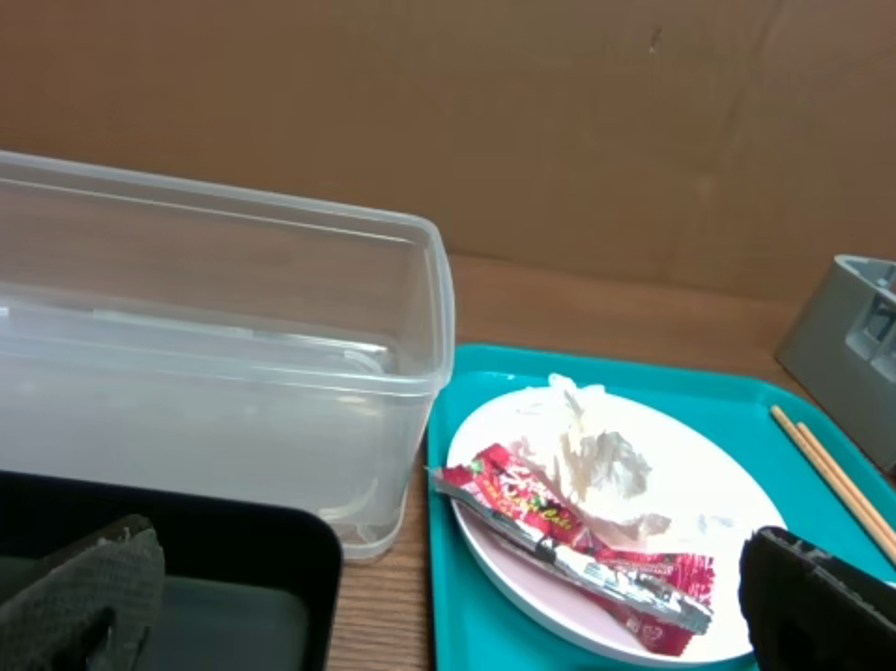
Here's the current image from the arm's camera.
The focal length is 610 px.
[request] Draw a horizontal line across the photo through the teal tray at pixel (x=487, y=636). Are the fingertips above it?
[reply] Yes.
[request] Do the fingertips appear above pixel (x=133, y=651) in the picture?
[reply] Yes.
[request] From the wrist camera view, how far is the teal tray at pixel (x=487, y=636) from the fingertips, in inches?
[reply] Close to 7.8 in.
